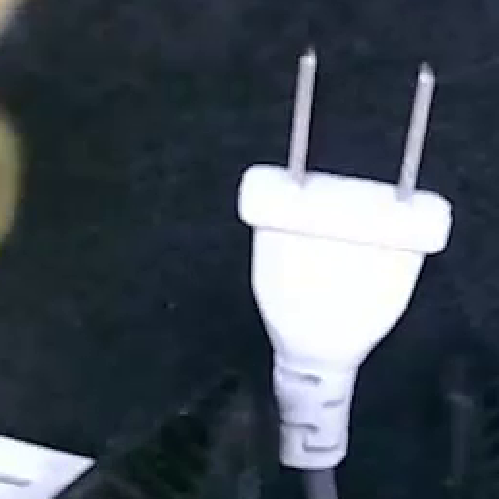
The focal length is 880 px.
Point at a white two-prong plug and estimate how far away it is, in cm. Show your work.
Pixel: (343, 240)
Edge pixels: (251, 268), (443, 245)
Size in pixels = √((443 − 251)² + (268 − 245)²) = 193 px
Real size ≈ 2.3 cm
Distance from the camera = focal length × real size ÷ size in pixels = 880 × 2.3 ÷ 193 = 10.5 cm
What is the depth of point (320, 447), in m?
0.113
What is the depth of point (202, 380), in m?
0.117
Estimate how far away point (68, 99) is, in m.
0.103
